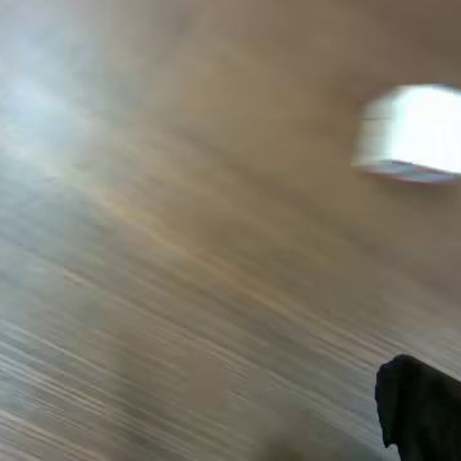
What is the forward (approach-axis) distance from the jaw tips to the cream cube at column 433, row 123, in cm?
The cream cube at column 433, row 123 is 8.5 centimetres ahead.

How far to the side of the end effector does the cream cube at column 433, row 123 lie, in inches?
Should be 3.6 inches right.

